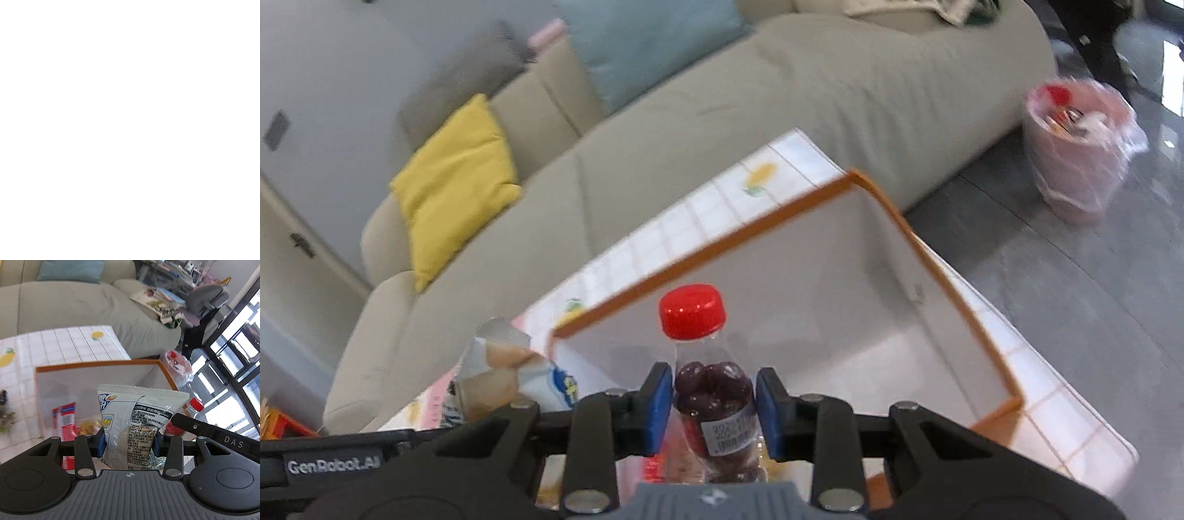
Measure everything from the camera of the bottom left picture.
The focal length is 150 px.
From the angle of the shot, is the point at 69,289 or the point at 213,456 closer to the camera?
the point at 213,456

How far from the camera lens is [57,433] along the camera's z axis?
26.5 cm

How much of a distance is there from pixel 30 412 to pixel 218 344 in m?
2.17

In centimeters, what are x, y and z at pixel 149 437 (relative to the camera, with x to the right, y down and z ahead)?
(1.6, 3.8, 11.4)

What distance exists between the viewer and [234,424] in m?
1.65

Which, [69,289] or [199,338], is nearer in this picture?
[69,289]

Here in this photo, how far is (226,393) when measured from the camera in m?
1.77

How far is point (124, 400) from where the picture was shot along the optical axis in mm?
123

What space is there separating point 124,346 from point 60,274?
2.140 ft

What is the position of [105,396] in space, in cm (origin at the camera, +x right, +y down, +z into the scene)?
(-2.1, 0.6, 12.7)

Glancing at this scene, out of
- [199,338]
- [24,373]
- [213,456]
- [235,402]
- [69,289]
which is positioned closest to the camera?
[213,456]

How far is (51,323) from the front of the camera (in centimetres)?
46.0

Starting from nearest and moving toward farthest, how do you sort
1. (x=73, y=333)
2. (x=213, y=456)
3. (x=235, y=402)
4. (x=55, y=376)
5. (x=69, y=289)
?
(x=213, y=456) → (x=55, y=376) → (x=73, y=333) → (x=69, y=289) → (x=235, y=402)

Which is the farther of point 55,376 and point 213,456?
point 55,376

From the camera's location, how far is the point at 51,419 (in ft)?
0.94

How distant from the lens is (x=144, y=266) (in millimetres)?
1052

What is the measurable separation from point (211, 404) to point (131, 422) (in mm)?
2026

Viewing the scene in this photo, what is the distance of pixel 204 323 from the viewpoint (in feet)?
3.29

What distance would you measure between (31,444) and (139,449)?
250 millimetres

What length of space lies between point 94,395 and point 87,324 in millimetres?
335

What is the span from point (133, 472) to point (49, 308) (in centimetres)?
66.2

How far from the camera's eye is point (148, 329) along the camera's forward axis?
0.79 meters

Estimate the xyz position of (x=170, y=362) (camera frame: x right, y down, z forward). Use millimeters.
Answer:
(255, -172, 910)
